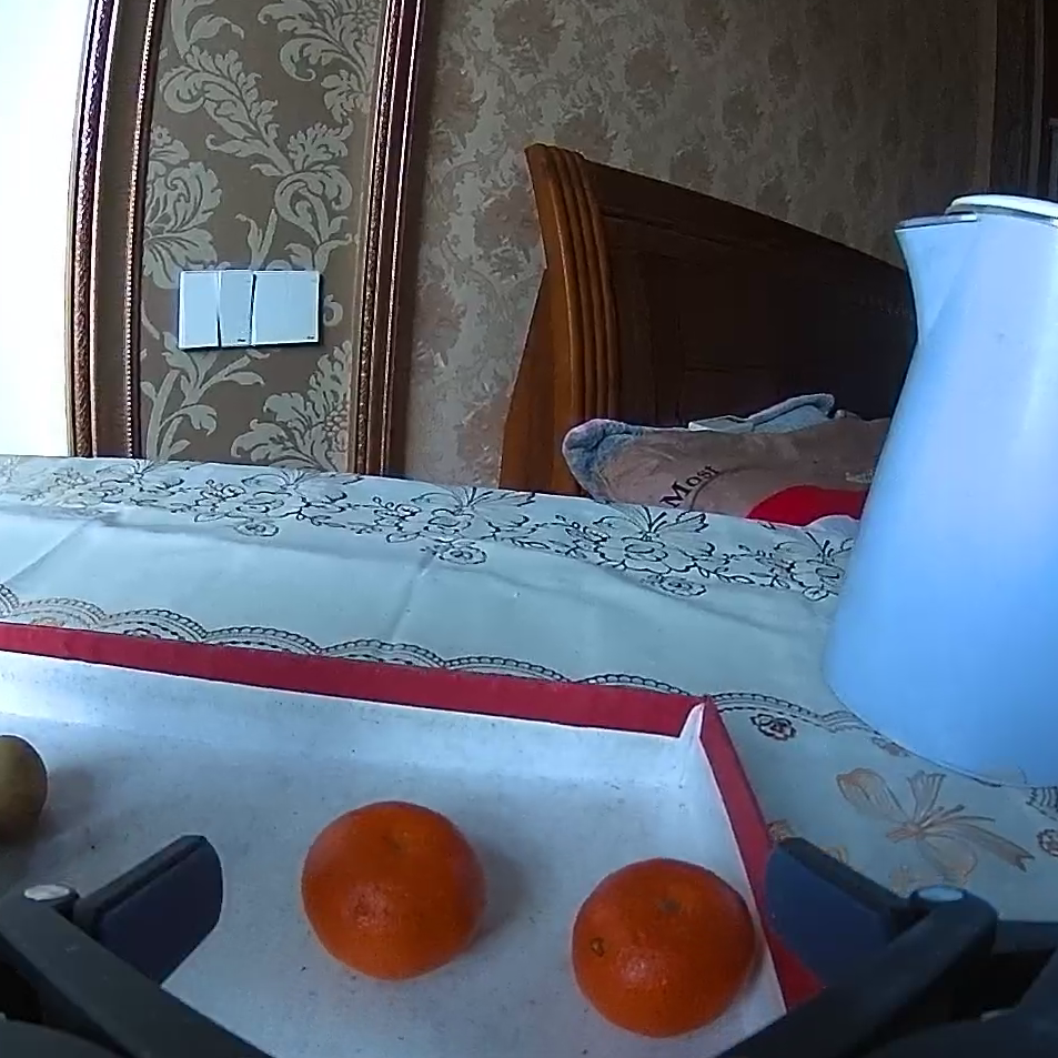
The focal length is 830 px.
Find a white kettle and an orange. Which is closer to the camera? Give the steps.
White kettle: pixel (1001, 597), depth ~ 27.8 cm
Orange: pixel (391, 878), depth ~ 17.6 cm
Depths: 17.6 < 27.8
Closer to the camera: orange
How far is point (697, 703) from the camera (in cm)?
25.9
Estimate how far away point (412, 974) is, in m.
0.18
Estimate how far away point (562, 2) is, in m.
0.97
